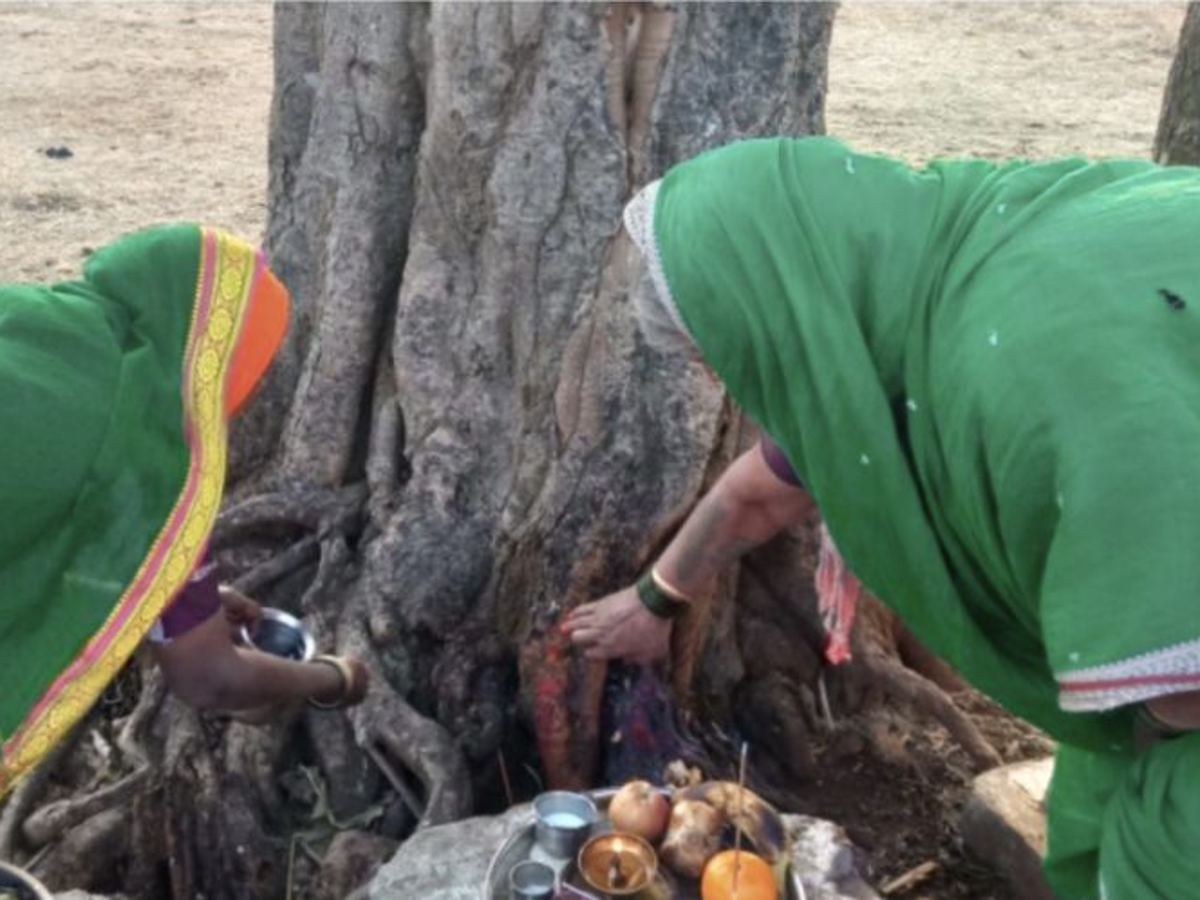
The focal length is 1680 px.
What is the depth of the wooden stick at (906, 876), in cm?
340.8
